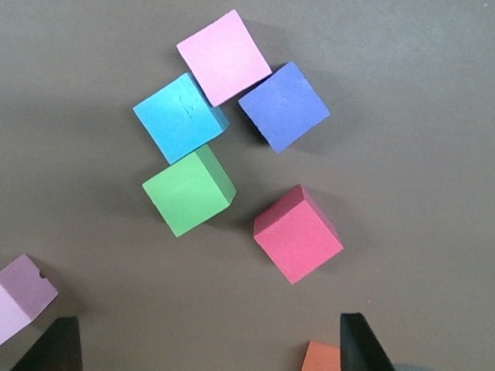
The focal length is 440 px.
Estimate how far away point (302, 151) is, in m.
0.448
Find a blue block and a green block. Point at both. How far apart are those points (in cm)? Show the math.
Blue block: at (177, 117), depth ~ 39.6 cm
Green block: at (193, 188), depth ~ 40.5 cm
Difference across the image ~ 6.6 cm
Depth difference = 40.5 - 39.6 = 0.9 cm
Total distance = sqrt(difference across the image**2 + depth difference**2) = sqrt(6.6**2 + 0.9**2) = 6.7 cm
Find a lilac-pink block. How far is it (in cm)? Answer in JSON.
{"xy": [7, 303], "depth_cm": 44.1}
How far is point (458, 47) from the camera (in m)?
0.417
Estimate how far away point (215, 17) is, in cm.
43.1
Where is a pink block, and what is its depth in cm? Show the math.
Location: (223, 57)
Edge pixels: (205, 27), (242, 89)
Size in the image = sqrt((242 - 205)**2 + (89 - 27)**2) = 72 px
Actual size ~ 6.1 cm
Distance from the camera = focal length * actual size / size in the image = 440 * 6.1 / 72 = 37.3 cm
